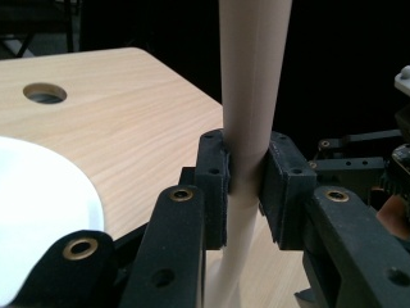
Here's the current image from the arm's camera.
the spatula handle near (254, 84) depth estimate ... 77mm
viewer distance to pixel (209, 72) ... 1499mm
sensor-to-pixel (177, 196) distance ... 76mm
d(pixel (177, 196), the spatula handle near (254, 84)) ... 38mm
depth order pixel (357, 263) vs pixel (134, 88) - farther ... pixel (134, 88)
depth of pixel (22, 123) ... 330mm
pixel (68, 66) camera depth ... 449mm
